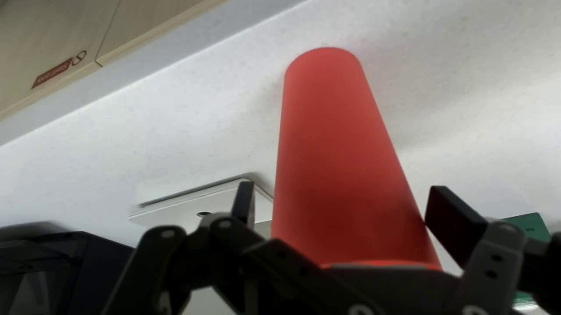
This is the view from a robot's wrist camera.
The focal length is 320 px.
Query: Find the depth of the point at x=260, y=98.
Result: 26.1 centimetres or so.
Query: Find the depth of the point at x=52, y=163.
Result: 33.1 centimetres or so.
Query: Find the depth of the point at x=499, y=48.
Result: 22.7 centimetres or so.
